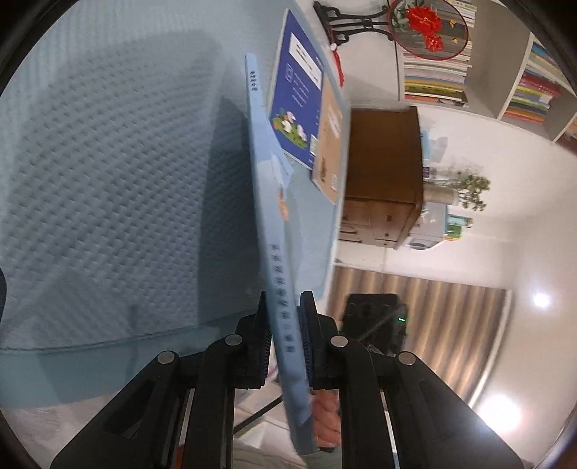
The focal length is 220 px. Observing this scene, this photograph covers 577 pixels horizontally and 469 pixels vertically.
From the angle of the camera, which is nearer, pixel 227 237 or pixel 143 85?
pixel 143 85

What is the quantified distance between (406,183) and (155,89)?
2.177 ft

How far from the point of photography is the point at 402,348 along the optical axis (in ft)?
0.653

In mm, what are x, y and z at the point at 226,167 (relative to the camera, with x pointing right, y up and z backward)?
(-46, 56, -161)

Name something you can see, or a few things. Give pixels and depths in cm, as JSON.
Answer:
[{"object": "blue mat", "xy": [108, 180], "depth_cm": 8.1}]

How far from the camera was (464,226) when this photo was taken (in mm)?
1092

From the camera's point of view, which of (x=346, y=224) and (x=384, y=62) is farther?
(x=346, y=224)

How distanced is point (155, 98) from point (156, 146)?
30mm

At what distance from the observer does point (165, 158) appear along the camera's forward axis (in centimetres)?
11.0

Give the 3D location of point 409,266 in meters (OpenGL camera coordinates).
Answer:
(1.042, -0.222, -1.673)

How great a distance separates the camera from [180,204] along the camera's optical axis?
12.8cm

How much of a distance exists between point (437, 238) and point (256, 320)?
1.360 meters

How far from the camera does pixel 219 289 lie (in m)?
0.173

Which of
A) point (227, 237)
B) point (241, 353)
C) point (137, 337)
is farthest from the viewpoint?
point (227, 237)

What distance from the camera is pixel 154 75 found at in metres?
0.084

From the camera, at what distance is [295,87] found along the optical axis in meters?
0.236

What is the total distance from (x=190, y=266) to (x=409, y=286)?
75.55 inches

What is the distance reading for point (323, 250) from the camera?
1.433 feet
